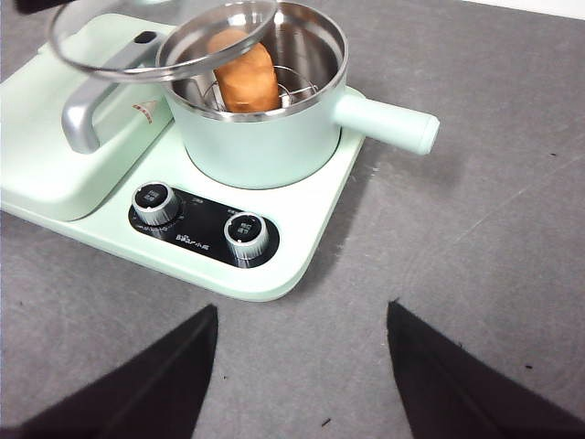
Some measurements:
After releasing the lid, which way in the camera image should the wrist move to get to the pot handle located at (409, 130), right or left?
right
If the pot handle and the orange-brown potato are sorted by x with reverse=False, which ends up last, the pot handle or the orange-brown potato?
the pot handle
